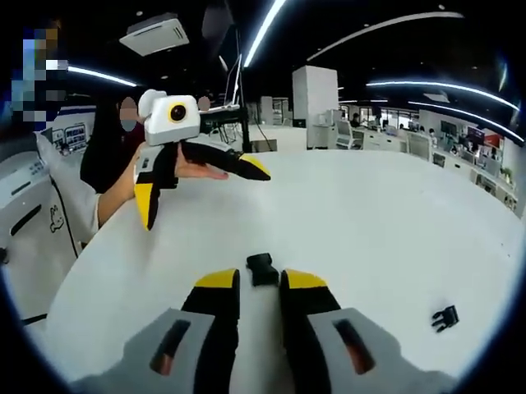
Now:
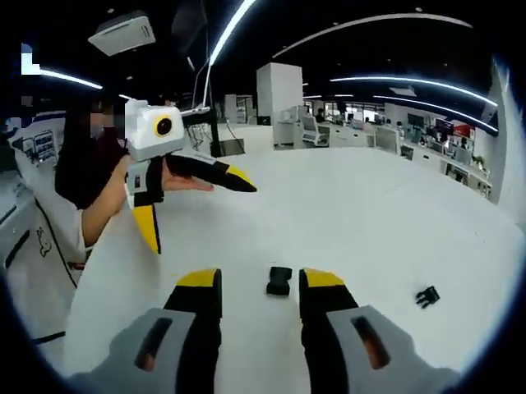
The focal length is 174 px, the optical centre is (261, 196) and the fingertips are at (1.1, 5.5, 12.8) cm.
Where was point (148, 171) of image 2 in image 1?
[159, 154]
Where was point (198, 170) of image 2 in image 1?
[212, 157]
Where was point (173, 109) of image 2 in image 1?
[188, 98]
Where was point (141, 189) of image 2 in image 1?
[147, 169]
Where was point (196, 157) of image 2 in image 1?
[211, 144]
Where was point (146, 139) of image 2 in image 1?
[160, 125]
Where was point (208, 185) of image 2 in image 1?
[222, 173]
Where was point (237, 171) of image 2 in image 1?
[251, 159]
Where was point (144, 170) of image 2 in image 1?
[155, 154]
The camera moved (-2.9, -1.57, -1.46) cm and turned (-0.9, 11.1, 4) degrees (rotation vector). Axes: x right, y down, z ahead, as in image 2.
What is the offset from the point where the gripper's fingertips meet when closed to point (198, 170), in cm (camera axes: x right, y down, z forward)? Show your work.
Same point in image 1: (212, 157)
Lens distortion: small
Corrected for the turn = (212, 157) rotated by (0.9, -11.1, -4) degrees = (170, 156)
Disparity in x = 170 − 198 = -28 px
Pixels from centre = 170 − 261 = -91 px
Depth = (focal length × move right − pixels from centre × move ahead) / disparity = (174 × (-2.9) − (-91) × (-1.46)) / (-28) = (-504.6 − 132.86) / (-28) = -637.46 / (-28) = 22.8 cm
Right of the camera ≈ -8.8 cm
Down from the camera ≈ -3.7 cm
Offset = (right, down, depth) − fingertips = (-8.8, -3.7, 22.8) − (1.1, 5.5, 12.8) = (-9.9, -9.2, 10.0) cm
Would the fingertips close on that exact spot? no
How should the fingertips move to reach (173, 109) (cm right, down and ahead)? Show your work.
Same point in image 1: (188, 98)
Lens distortion: large, but it has little effect on this depth
Corrected for the turn = (188, 98) rotated by (0.9, -11.1, -4) degrees = (135, 90)
Disparity in x = 135 − 173 = -38 px
Pixels from centre = 135 − 261 = -126 px
Depth = (focal length × move right − pixels from centre × move ahead) / disparity = (174 × (-2.9) − (-126) × (-1.46)) / (-38) = (-504.6 − 183.96) / (-38) = -688.56 / (-38) = 18.1 cm
Right of the camera ≈ -11.4 cm
Down from the camera ≈ -11.2 cm
Offset = (right, down, depth) − fingertips = (-11.4, -11.2, 18.1) − (1.1, 5.5, 12.8) = (-12.5, -16.7, 5.3) cm
Would the fingertips close on that exact spot? no
